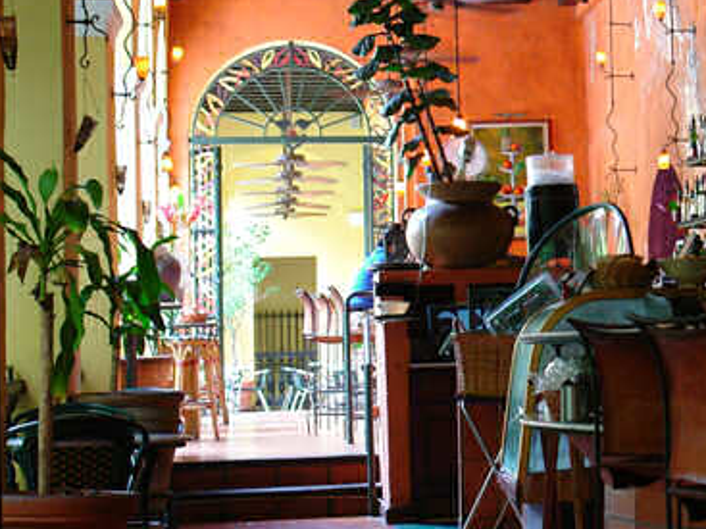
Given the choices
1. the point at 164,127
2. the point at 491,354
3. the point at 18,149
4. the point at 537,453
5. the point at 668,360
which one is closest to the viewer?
the point at 668,360

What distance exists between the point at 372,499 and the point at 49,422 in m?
3.18

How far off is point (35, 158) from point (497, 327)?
243 centimetres

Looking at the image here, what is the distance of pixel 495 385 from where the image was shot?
17.1 feet

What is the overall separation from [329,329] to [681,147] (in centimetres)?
359

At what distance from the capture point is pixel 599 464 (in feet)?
10.3

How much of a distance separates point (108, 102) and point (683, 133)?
565 cm

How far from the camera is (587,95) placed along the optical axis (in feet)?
49.8

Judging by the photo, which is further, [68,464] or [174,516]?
[174,516]

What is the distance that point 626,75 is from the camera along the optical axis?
13666 mm

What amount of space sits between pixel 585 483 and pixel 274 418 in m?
7.96

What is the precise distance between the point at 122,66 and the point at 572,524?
603 centimetres

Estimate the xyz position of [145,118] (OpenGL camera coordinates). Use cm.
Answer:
(-182, 129, -1196)

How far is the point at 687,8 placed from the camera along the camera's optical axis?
38.2ft

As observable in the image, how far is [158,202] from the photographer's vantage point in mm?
12520

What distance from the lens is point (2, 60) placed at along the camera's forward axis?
495cm

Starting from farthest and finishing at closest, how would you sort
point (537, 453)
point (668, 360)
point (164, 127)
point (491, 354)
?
point (164, 127) > point (491, 354) > point (537, 453) > point (668, 360)

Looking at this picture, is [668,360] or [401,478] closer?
[668,360]

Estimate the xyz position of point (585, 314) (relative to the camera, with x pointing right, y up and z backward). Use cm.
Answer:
(68, -15, -388)

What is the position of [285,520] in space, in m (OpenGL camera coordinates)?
(-0.35, -1.36, -7.14)

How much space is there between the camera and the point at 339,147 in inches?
840

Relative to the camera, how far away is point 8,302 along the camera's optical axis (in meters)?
6.01
